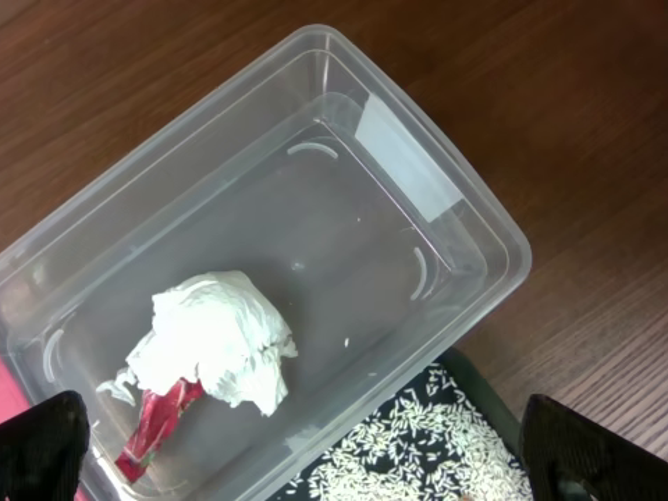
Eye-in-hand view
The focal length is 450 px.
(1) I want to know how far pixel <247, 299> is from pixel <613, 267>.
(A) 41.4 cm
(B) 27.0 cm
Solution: B
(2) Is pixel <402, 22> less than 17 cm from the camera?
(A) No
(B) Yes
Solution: A
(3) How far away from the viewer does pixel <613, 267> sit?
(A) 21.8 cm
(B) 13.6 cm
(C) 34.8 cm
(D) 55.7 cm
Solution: C
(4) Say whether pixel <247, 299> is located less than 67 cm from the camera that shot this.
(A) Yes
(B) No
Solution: A
